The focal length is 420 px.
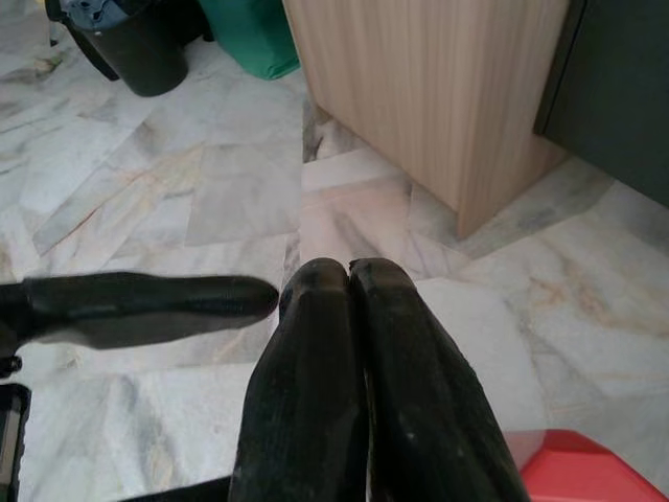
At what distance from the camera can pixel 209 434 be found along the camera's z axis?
833 millimetres

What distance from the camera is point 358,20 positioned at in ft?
2.497

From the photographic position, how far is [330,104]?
1091 millimetres

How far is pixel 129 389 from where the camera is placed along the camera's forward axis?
92.3 cm

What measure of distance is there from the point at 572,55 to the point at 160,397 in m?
0.999

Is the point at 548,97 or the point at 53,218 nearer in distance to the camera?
the point at 548,97

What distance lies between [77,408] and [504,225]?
1.040 metres

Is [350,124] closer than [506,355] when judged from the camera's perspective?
No

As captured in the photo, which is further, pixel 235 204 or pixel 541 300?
pixel 235 204

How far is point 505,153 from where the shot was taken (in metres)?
0.792

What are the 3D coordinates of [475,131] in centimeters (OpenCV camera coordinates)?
(23.5, -18.5, 68.3)

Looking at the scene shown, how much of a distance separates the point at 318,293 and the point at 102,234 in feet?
4.247

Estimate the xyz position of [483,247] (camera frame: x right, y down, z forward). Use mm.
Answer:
(338, 6, 929)

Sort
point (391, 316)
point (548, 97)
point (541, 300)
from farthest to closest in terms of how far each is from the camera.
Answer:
point (541, 300)
point (548, 97)
point (391, 316)

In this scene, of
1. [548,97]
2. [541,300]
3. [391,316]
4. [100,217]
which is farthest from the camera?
[100,217]

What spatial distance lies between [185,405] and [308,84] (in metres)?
0.848

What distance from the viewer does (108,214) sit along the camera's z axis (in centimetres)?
122.6

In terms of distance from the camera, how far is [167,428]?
858mm

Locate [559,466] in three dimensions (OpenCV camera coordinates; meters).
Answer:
(0.184, 0.179, 0.333)

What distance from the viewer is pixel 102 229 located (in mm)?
1200

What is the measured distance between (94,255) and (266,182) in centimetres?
51.6

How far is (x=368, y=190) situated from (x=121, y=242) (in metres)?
0.693

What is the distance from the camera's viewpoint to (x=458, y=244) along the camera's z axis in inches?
37.19
